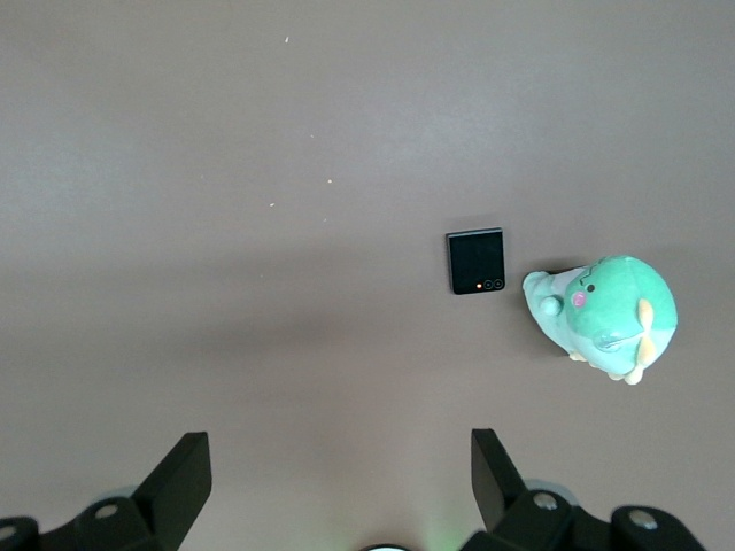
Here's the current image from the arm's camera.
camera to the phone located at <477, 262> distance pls ~58.6 centimeters
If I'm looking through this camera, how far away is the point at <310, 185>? ~58.4 centimeters
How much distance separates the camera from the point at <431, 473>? ~66.5 centimeters
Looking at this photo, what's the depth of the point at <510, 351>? ~62.4 centimeters
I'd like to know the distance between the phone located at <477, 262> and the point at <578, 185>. ~16.5 centimeters
